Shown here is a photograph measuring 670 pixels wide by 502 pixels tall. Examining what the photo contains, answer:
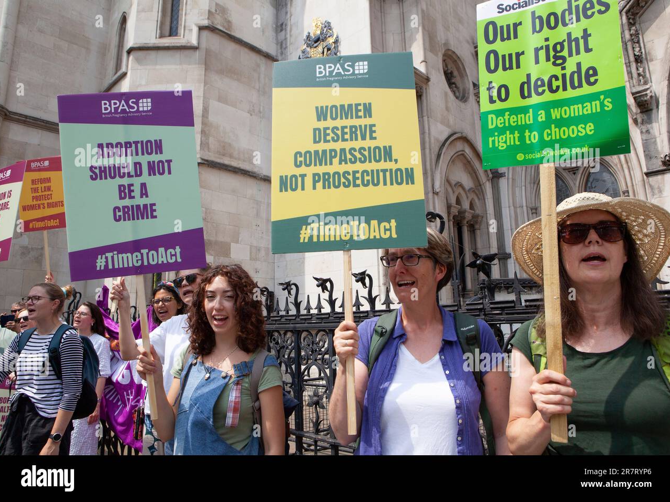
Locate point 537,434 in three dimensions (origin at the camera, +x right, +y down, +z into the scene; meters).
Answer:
(0.78, 0.71, 1.57)

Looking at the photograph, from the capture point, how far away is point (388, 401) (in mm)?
1868

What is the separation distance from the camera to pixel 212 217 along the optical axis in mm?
11042

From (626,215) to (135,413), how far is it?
4691 mm

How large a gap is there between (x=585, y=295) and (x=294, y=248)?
1400mm

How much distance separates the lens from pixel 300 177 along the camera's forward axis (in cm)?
227

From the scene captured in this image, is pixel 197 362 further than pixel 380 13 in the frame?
No

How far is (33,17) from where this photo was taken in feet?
41.2

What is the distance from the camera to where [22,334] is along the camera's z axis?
336 centimetres

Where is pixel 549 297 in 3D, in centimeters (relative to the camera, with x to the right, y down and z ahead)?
(87, 19, 164)

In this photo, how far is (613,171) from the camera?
12441 millimetres

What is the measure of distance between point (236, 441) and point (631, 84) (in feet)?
37.2

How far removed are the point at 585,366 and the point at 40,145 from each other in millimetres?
14925

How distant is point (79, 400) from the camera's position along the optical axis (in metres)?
3.16

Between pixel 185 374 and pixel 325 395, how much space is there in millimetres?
2220

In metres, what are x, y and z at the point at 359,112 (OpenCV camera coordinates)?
(0.14, -0.78, 2.28)

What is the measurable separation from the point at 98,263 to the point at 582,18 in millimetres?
2930

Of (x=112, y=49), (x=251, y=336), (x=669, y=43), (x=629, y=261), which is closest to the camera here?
(x=629, y=261)

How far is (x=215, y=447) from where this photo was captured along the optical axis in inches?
80.3

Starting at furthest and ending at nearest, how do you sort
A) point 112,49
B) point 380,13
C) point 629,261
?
point 112,49, point 380,13, point 629,261

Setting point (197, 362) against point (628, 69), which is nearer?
point (197, 362)

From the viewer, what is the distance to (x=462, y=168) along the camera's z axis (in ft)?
44.0

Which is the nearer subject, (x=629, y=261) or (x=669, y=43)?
(x=629, y=261)
